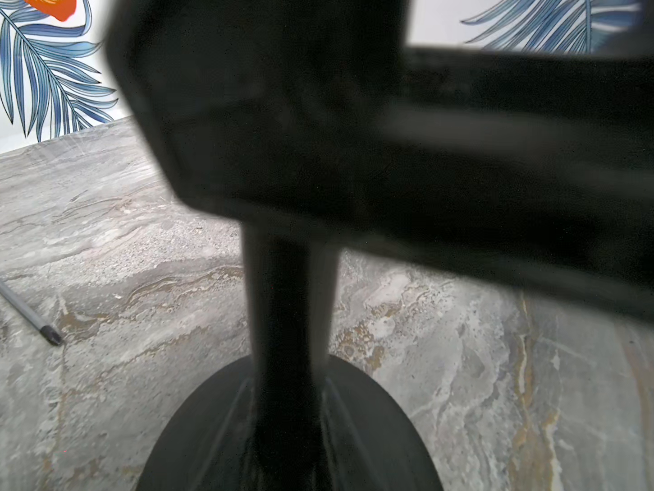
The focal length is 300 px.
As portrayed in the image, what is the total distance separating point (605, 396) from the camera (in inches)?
6.51

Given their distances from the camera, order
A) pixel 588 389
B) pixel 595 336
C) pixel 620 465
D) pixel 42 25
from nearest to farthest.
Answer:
1. pixel 620 465
2. pixel 588 389
3. pixel 595 336
4. pixel 42 25

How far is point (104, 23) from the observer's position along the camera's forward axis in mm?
395

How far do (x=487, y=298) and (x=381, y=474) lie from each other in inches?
6.56

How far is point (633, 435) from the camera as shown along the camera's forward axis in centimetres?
15.3

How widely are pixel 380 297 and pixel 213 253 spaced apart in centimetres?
12.3

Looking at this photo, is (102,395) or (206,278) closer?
(102,395)

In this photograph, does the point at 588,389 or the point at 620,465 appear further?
the point at 588,389

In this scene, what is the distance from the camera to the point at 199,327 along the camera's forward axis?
174mm

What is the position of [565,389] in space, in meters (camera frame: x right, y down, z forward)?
(0.112, 0.064, 0.166)

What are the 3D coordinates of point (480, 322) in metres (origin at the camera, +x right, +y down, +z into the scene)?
(0.087, 0.041, 0.192)

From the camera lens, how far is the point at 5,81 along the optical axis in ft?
1.098

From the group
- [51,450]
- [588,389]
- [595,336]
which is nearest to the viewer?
[51,450]

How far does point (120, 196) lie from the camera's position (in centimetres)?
27.3

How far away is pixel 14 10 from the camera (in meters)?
0.315

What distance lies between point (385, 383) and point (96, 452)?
0.437 feet

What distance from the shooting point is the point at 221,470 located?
0.200 feet

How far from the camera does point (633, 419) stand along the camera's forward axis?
15.8cm

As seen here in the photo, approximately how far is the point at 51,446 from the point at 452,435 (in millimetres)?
175

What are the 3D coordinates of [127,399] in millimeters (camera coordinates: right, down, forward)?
(-97, 70, 141)

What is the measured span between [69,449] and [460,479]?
0.536 ft

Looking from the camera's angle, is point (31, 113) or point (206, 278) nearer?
point (206, 278)
